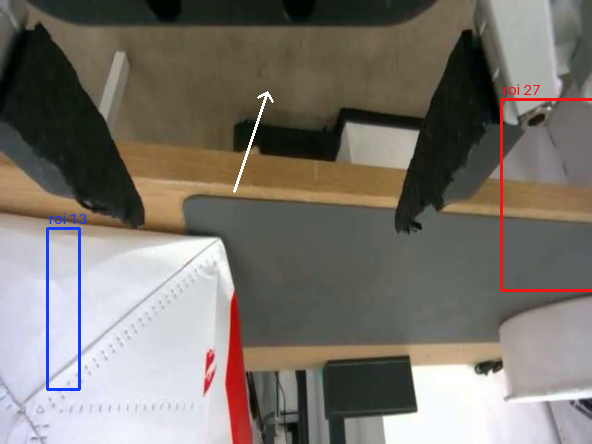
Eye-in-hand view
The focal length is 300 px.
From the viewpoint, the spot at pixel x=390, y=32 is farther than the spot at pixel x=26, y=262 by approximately 893 mm.
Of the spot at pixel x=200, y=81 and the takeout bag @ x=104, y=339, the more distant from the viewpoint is the spot at pixel x=200, y=81.
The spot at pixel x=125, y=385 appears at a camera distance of 187 mm.
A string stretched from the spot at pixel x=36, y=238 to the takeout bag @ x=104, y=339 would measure 69 mm.
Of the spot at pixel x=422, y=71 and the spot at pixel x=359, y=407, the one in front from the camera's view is the spot at pixel x=359, y=407.
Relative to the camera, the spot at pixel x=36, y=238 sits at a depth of 196 mm.
